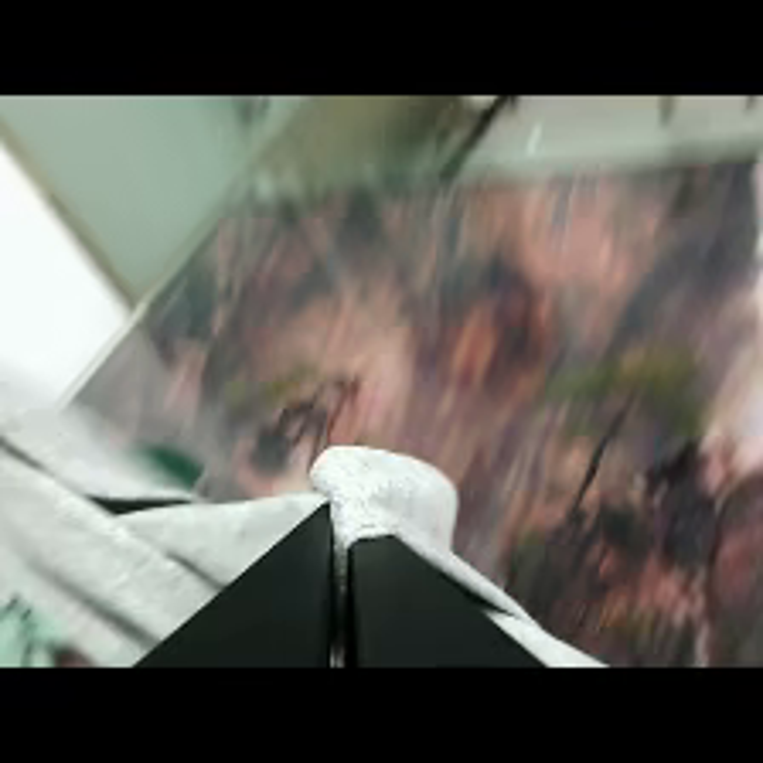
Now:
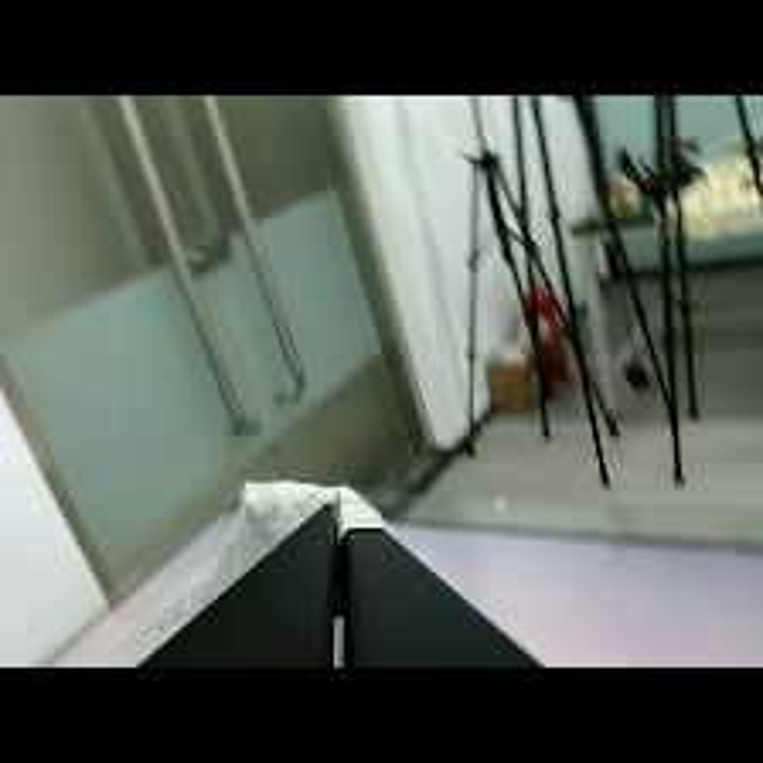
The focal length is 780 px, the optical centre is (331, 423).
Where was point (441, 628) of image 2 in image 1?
on the gripper
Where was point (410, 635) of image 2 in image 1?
on the gripper
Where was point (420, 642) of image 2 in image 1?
on the gripper
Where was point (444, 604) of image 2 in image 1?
on the gripper
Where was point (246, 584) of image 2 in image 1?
on the gripper
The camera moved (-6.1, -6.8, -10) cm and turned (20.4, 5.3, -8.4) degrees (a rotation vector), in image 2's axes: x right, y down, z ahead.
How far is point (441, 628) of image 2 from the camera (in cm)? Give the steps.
Same point in image 1: it moves with the camera, so can't triangulate
Estimated depth ≈ 13.6 cm
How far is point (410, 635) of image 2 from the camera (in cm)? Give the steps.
Same point in image 1: it moves with the camera, so can't triangulate
Estimated depth ≈ 13.2 cm
